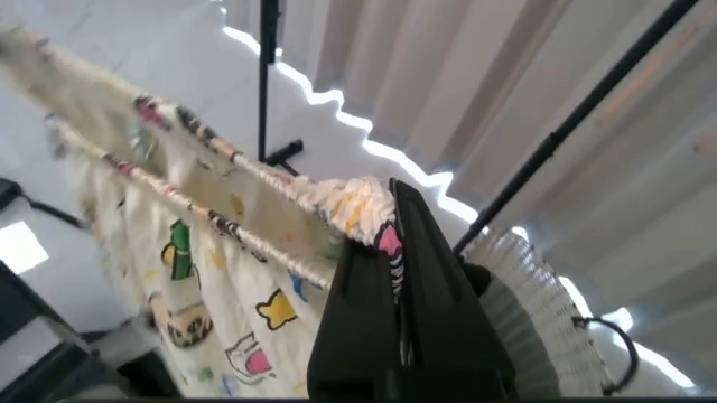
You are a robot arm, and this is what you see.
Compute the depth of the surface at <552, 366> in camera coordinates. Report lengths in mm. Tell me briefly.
In camera coordinates, the surface at <552, 366> has a depth of 806 millimeters.
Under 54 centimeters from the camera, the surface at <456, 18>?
No
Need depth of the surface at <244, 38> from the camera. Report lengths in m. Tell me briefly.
From where the picture was taken, the surface at <244, 38> is about 1.749 meters away.
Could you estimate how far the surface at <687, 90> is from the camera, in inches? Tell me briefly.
The estimated depth of the surface at <687, 90> from the camera is 32.5 inches.
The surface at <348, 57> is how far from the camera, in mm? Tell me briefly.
Looking through the camera, the surface at <348, 57> is about 1522 millimeters away.
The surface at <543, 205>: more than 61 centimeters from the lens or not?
Yes
